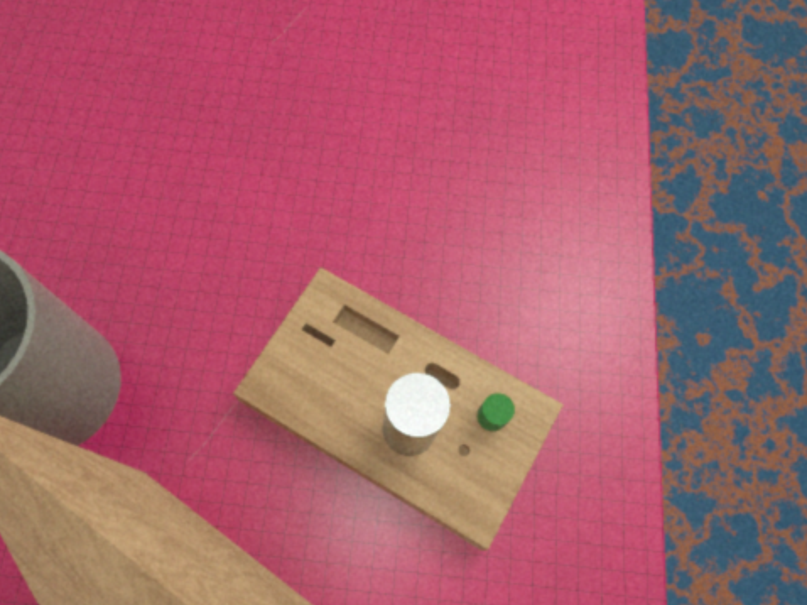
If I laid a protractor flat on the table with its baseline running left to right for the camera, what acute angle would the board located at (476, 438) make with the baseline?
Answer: 30°.
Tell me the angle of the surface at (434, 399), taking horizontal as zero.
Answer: 0°.
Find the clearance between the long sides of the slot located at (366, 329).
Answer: 0.5 in.
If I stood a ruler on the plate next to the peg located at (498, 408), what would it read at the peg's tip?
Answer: 0.8 in.
